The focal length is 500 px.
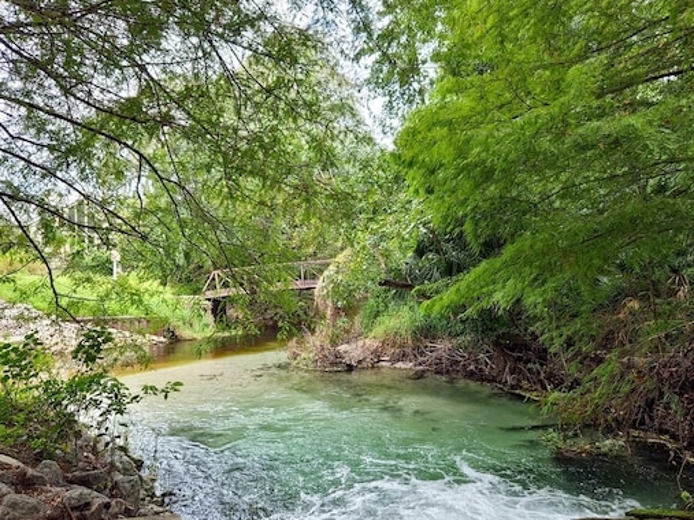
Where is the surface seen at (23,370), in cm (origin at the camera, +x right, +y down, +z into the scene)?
(-274, 94, 416)

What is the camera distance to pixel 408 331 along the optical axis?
11275 mm

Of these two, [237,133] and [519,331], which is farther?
[519,331]

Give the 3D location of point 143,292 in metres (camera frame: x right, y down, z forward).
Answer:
(-1.74, 0.28, 4.25)

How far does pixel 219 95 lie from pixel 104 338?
2.22m

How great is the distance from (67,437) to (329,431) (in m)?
3.50

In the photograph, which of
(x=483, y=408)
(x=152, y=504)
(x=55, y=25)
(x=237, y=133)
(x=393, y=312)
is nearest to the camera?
(x=55, y=25)

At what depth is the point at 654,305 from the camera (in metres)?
4.42

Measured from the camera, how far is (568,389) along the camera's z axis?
7.66m

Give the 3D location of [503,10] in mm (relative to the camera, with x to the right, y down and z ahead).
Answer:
(784, -1255, 2630)

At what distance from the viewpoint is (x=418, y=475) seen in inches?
213

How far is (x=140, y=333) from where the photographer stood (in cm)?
441

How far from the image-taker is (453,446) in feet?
20.6

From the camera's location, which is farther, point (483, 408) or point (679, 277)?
point (483, 408)

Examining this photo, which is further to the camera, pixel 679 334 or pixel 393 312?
pixel 393 312

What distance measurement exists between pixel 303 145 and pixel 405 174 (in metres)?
0.74

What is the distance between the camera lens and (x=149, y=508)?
12.7 feet

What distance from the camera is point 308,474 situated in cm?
550

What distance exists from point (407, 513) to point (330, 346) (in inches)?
292

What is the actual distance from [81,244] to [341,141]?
2.18 metres

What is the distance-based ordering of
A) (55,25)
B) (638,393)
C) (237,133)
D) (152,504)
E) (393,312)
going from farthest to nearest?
(393,312) > (638,393) > (152,504) > (237,133) > (55,25)

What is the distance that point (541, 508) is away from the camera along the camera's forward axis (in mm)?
4506

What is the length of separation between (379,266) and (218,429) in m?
4.43
